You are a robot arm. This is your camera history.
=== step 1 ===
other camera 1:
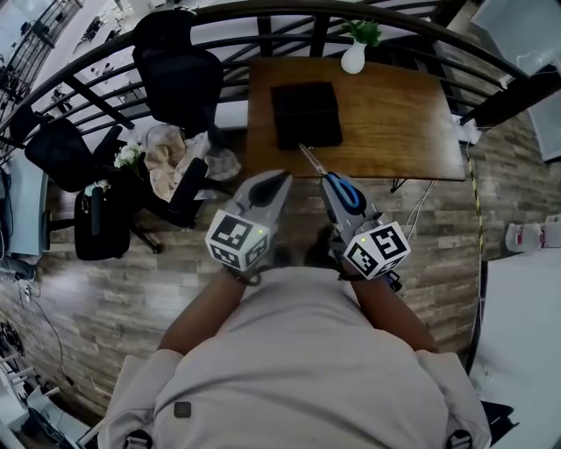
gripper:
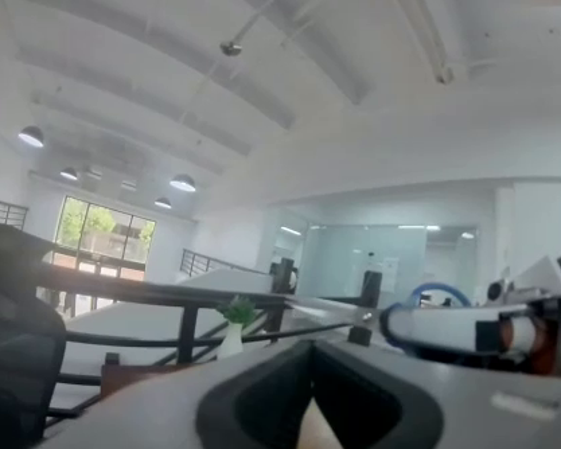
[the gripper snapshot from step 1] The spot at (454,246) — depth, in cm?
307 centimeters, roughly.

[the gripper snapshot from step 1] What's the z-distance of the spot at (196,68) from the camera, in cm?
Looks like 260 centimeters.

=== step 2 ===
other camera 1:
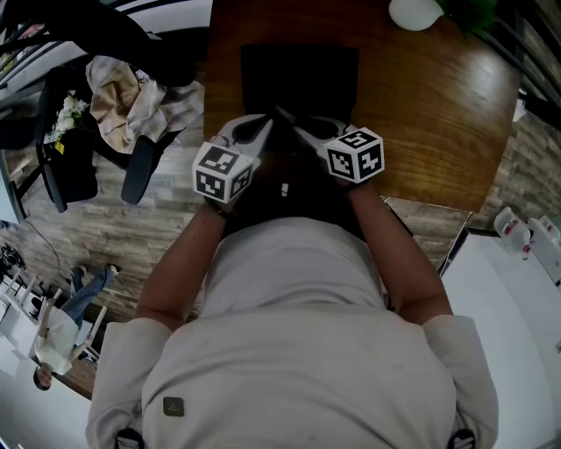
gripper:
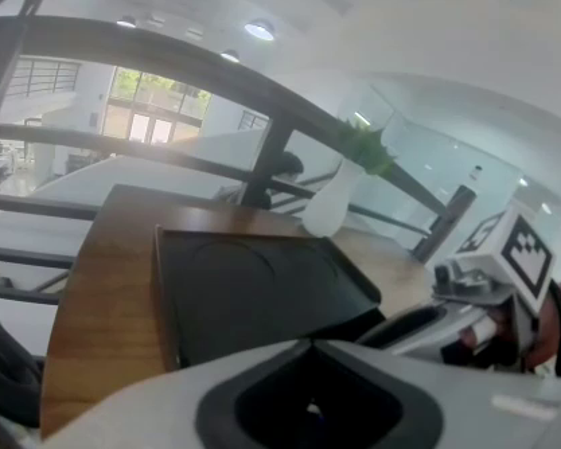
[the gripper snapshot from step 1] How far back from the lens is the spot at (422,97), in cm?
Close to 191 centimeters.

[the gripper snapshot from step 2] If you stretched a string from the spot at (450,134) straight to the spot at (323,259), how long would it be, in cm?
Estimated: 418 centimeters.

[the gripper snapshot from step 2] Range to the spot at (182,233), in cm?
20 centimeters.

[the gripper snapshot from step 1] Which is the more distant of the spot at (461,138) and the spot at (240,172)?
The spot at (240,172) is deeper.

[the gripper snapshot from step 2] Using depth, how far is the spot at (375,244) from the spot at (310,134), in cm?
It's about 44 centimeters.

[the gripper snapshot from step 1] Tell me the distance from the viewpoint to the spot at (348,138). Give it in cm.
Looks like 259 centimeters.

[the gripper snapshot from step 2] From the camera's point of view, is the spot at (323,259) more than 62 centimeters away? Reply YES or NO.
NO

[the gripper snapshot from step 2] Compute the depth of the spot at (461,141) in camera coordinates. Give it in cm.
The camera is 265 centimeters from the spot at (461,141).

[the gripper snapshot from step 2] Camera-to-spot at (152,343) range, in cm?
Somewhere near 15 centimeters.

